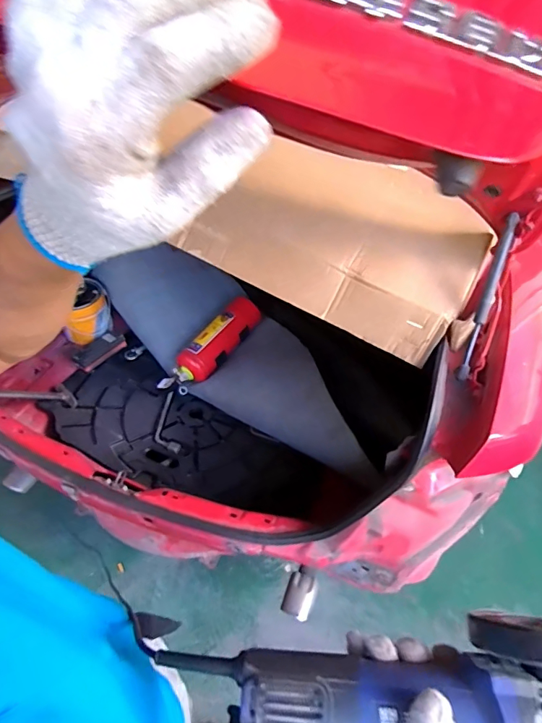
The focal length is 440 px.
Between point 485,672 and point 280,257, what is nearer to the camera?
point 485,672

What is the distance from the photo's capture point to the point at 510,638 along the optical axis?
1.030ft

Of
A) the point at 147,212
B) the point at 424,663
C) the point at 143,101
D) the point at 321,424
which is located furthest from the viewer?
the point at 321,424

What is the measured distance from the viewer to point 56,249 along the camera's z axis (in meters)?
0.244

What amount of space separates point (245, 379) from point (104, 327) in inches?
23.53

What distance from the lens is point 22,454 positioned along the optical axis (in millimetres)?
1000

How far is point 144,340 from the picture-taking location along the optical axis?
1.477 meters

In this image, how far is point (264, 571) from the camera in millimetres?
1451

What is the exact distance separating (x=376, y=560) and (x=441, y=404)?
16.42 inches

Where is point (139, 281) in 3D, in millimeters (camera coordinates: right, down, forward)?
(-425, -258, 1414)

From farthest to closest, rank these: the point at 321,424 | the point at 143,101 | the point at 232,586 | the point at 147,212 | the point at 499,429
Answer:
the point at 232,586
the point at 321,424
the point at 499,429
the point at 147,212
the point at 143,101

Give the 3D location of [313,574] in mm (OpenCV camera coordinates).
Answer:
(113, 569, 1172)

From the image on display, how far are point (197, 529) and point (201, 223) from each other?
61.6 cm

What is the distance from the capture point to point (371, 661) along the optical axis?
0.341m

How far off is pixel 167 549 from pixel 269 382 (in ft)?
1.659

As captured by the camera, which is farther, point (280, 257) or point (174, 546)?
point (174, 546)

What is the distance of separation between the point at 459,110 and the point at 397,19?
6.0 cm

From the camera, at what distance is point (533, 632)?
0.304 meters

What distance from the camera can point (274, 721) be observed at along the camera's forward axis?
1.027 feet

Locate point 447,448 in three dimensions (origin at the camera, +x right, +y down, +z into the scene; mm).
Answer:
(284, 140, 705)

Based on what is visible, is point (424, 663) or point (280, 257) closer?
point (424, 663)

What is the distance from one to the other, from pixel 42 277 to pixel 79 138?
13.3 centimetres

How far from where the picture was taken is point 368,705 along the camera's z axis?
0.310m
